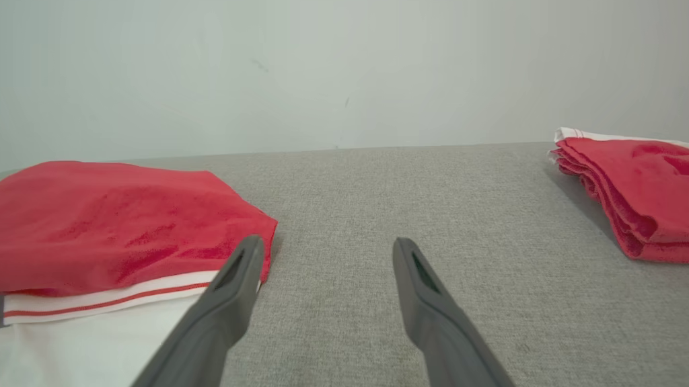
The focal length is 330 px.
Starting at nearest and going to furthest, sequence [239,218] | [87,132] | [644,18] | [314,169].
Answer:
[239,218] < [314,169] < [644,18] < [87,132]

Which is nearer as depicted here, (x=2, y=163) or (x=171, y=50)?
(x=171, y=50)

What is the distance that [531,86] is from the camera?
2.036ft

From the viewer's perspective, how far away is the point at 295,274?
22.0cm

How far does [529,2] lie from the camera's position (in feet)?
1.818

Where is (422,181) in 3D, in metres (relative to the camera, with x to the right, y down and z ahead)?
(0.075, -0.011, 0.321)

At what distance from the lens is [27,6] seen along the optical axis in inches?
23.95

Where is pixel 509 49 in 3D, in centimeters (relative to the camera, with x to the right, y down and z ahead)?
(28.9, -25.4, 59.2)

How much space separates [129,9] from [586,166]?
0.759m

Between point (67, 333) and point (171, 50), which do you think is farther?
point (171, 50)

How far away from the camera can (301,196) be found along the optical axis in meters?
0.309

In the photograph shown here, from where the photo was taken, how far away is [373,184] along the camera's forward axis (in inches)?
12.61

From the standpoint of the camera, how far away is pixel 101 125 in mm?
736

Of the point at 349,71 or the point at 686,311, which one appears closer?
the point at 686,311

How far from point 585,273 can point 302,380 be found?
186mm

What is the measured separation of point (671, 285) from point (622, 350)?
0.070m

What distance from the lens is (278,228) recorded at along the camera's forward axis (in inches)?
10.42

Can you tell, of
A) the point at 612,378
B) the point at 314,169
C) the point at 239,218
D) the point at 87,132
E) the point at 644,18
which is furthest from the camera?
the point at 87,132

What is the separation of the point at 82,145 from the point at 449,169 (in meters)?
0.862

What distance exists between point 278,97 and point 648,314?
62.8cm

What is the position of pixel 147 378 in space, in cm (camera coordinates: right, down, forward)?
(-3.7, 3.5, 6.0)

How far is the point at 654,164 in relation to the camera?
243 millimetres

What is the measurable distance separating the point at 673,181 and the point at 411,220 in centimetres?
18.1
